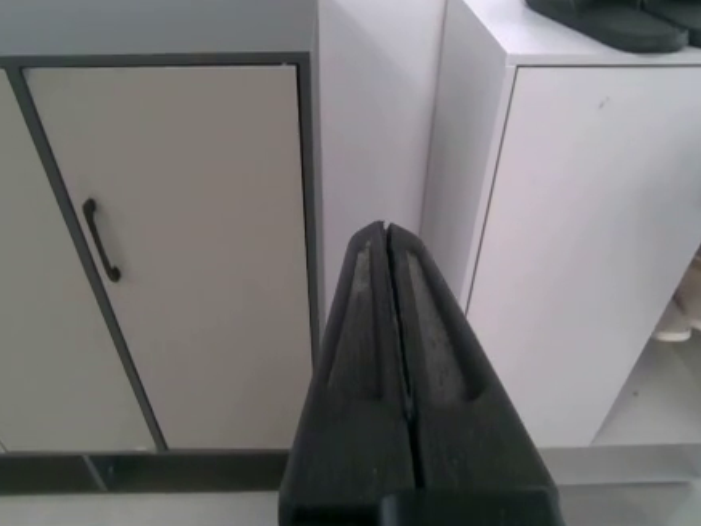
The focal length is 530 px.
How much distance separates the camera from the bottom shelf seen at (680, 417) in millimeters? Answer: 966
I need the actual distance from the spot at pixel (164, 355) to the bottom shelf seen at (680, 417), not the on-screen one. Give it in millimeters. Answer: 914
Please tell me the depth of the spot at pixel (42, 291) as seen from the camera. Give it in millimeters. Answer: 664
Tell me whether the spot at pixel (339, 77) is closer to the camera than the spot at pixel (498, 196). Answer: no
Distance of the spot at pixel (95, 231) from the lens in millimeters? Answer: 606
Judging by depth only, is the spot at pixel (164, 355) nearer to the viewer than the spot at pixel (18, 153)? Answer: no
For this image, is the spot at pixel (12, 228) less than 400 mm away from the camera? Answer: no
